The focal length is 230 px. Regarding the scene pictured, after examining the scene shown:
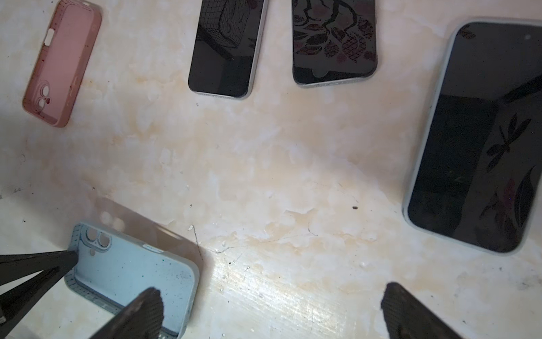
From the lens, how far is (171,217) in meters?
0.244

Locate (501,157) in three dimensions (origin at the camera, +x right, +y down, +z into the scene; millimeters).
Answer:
(159, -8, 157)

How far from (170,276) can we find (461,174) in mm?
262

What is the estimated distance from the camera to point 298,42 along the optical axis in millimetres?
204

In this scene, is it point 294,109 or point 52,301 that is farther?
point 52,301

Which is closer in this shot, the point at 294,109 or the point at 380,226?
the point at 380,226

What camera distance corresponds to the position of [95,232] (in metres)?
0.249

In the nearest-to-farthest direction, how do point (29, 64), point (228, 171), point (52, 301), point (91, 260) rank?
point (228, 171) → point (91, 260) → point (52, 301) → point (29, 64)

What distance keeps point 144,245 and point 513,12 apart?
0.363 metres

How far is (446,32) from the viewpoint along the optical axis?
7.03 inches

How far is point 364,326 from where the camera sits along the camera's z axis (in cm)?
18.7

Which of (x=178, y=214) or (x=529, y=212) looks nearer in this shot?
(x=529, y=212)

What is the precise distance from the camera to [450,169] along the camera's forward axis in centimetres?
16.6

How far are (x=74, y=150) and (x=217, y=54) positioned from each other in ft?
0.731

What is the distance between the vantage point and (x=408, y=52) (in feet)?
0.607

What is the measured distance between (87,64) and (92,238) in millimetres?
203

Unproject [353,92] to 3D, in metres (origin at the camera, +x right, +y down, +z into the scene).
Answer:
(0.071, -0.062, 0.196)

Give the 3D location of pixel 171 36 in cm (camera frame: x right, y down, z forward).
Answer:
(-11.1, -13.9, 25.3)

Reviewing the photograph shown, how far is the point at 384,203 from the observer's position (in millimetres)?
186

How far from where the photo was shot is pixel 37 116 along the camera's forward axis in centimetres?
29.7

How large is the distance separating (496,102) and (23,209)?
53.1 cm

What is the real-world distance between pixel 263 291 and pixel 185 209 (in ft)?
0.361

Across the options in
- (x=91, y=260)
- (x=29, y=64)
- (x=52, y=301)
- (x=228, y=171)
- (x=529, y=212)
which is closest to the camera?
(x=529, y=212)
